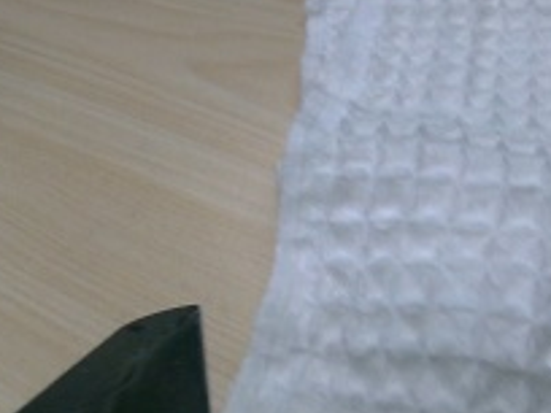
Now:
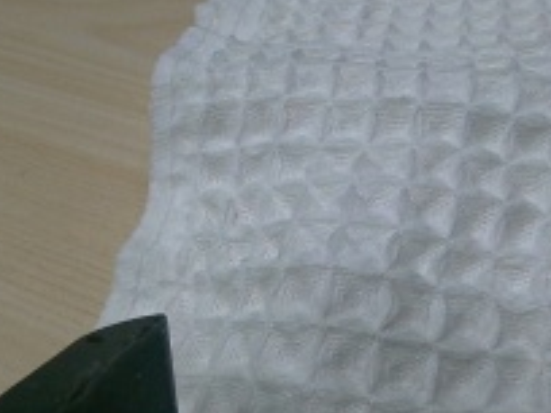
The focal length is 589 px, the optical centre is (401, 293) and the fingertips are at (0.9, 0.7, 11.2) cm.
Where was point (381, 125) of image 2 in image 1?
[507, 209]
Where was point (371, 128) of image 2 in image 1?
[499, 213]
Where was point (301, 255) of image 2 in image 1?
[442, 342]
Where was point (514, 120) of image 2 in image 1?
out of view
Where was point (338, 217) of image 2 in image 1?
[476, 306]
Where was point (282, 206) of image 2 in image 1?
[413, 286]
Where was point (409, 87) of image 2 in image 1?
[534, 175]
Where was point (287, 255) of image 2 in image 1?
[428, 340]
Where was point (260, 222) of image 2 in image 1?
[392, 300]
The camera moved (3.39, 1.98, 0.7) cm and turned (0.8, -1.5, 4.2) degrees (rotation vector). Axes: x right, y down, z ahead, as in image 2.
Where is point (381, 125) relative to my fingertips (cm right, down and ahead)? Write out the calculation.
Same point in image 1: (507, 209)
Lens distortion: small
Without the rotation = (507, 209) rotated by (-0.8, 1.5, -4.2) degrees = (517, 209)
Shift in x = 517 - 381 = 136 px
Pixels from centre = 517 - 401 = 116 px
Depth = (focal length * move right - pixels from centre * move ahead) / shift = (589 * 3.39 - 116 * 0.7) / 136 = (1996.71 - 81.2) / 136 = 1915.51 / 136 = 14.1 cm
Right of the camera = (x - centre x) * depth / focal length = (381 - 401) * 14.1 / 589 = -0.5 cm
Down from the camera = (y - centre y) * depth / focal length = (125 - 293) * 14.1 / 589 = -4.0 cm
Offset = (right, down, depth) - fingertips = (-0.5, -4.0, 14.1) - (0.9, 0.7, 11.2) = (-1.4, -4.7, 2.9) cm
Would the fingertips close on that exact spot? no
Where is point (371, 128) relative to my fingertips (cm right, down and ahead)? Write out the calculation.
Same point in image 1: (499, 213)
Lens distortion: small
Without the rotation = (499, 213) rotated by (-0.8, 1.5, -4.2) degrees = (509, 213)
Shift in x = 509 - 371 = 138 px
Pixels from centre = 509 - 401 = 108 px
Depth = (focal length * move right - pixels from centre * move ahead) / shift = (589 * 3.39 - 108 * 0.7) / 138 = (1996.71 - 75.6) / 138 = 1921.11 / 138 = 13.9 cm
Right of the camera = (x - centre x) * depth / focal length = (371 - 401) * 13.9 / 589 = -0.7 cm
Down from the camera = (y - centre y) * depth / focal length = (128 - 293) * 13.9 / 589 = -3.9 cm
Offset = (right, down, depth) - fingertips = (-0.7, -3.9, 13.9) - (0.9, 0.7, 11.2) = (-1.6, -4.6, 2.7) cm
Would the fingertips close on that exact spot? no
